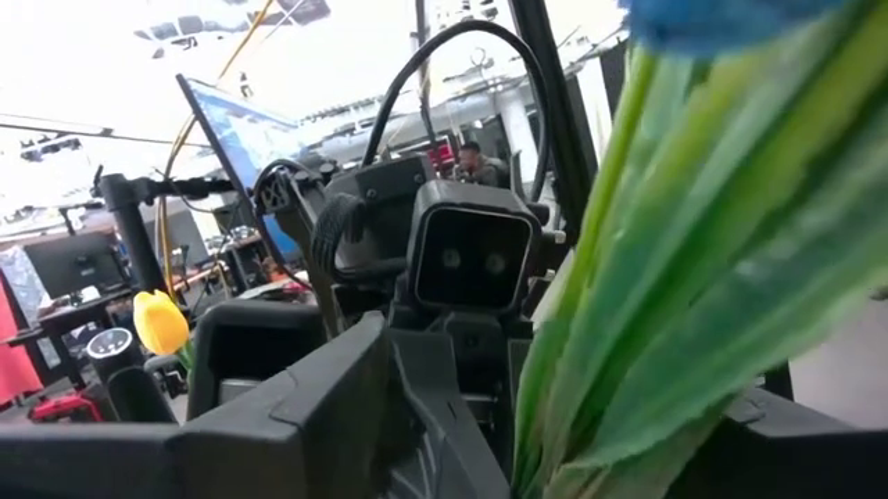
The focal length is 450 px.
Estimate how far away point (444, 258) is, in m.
0.18
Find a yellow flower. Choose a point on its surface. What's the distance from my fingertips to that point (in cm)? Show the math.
Where the fingertips would meet: pixel (489, 332), depth ≈ 11.0 cm
Yellow flower: pixel (161, 325), depth ≈ 31.9 cm
Ahead = object depth - fingertip depth = 31.9 - 11.0 = 20.9 cm
Right of the fingertips ≈ -21.5 cm
Down from the fingertips ≈ 3.2 cm
Total distance = √(ahead² + right² + down²) = √(20.9² + (-21.5)² + 3.2²) = 30.2 cm
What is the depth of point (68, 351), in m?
3.46
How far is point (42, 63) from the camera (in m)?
3.05
